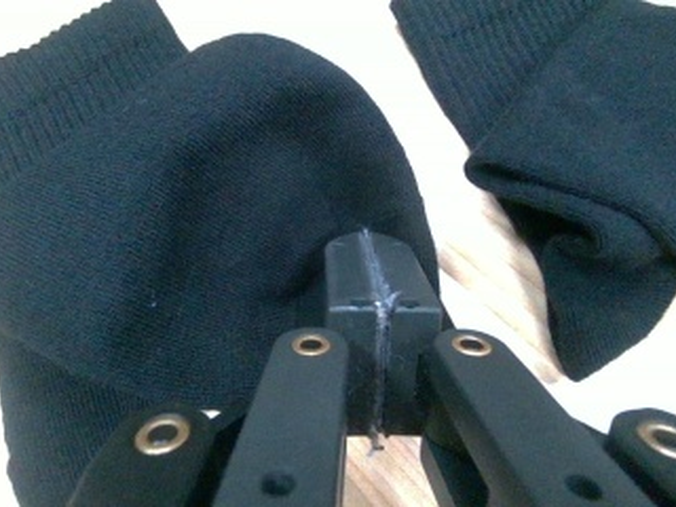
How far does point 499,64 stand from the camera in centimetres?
14.5

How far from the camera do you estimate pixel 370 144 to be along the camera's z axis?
90 millimetres

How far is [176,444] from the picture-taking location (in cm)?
5.4

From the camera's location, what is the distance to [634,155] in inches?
4.86

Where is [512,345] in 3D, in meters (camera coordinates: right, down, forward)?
(0.041, 0.022, 0.111)

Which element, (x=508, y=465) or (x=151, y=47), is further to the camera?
(x=151, y=47)

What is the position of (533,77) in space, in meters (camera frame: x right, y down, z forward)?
(0.059, -0.053, 0.141)

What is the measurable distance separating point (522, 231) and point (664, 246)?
3.2 cm

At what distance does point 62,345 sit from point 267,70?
0.06 m

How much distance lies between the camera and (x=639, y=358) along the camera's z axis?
0.364ft

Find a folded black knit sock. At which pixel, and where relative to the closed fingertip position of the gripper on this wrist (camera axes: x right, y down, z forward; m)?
(165, 231), offset (-0.035, -0.010, -0.032)

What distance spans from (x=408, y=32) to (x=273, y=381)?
0.13 metres

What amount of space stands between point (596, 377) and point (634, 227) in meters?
0.04

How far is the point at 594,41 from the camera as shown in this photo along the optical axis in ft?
0.46

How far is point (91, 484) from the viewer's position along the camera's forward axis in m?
0.05

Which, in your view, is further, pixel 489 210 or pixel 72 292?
pixel 489 210

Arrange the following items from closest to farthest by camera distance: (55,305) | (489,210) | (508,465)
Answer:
1. (508,465)
2. (55,305)
3. (489,210)

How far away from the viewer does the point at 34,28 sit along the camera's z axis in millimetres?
147
